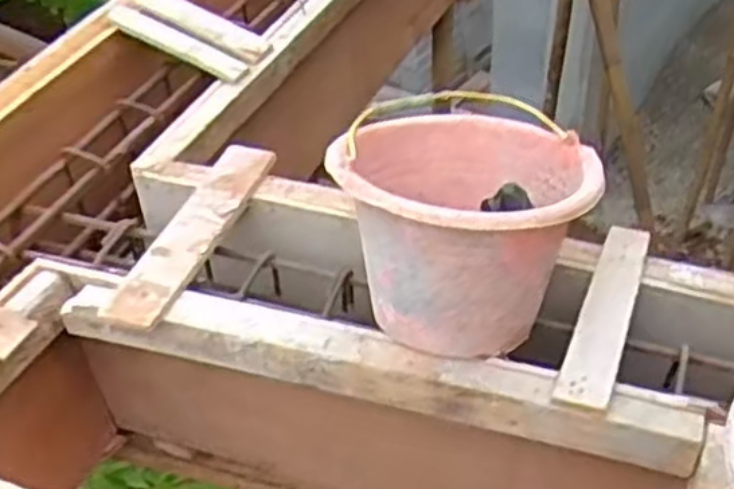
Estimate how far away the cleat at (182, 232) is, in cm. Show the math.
Edges: (259, 149), (121, 326)
True size ~ 27.9 cm
Apparent size = sqrt((259 - 121)**2 + (326 - 149)**2) = 224 px
Focal length ~ 880 px
Depth = focal length * true size / apparent size = 880 * 27.9 / 224 = 109.6 cm
